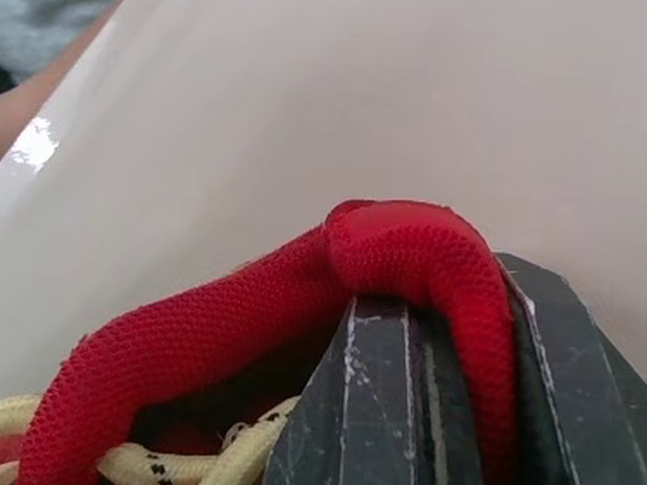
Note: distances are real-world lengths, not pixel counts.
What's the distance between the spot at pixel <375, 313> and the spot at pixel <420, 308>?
0.005 m.
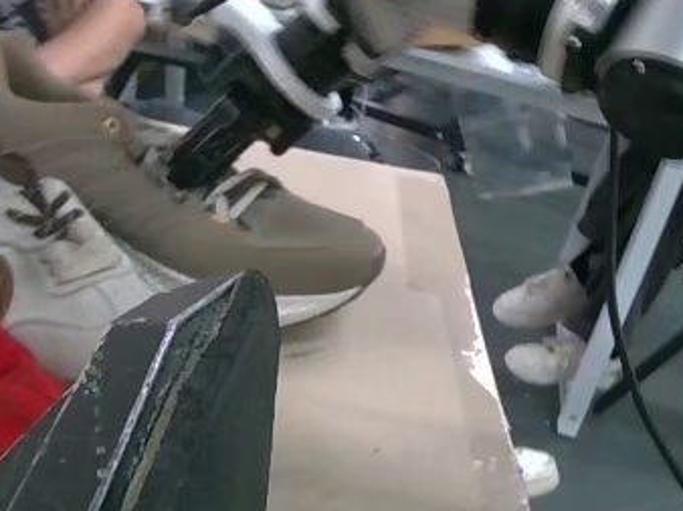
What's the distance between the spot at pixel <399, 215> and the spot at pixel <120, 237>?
0.267 m.
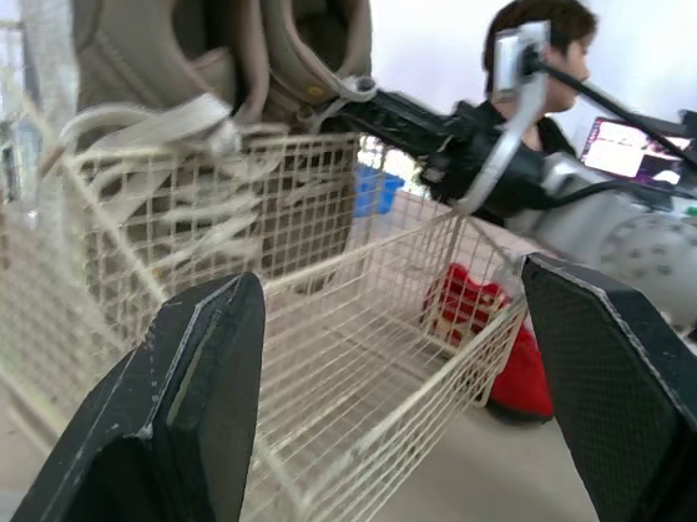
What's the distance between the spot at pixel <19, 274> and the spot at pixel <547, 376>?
0.252 m.
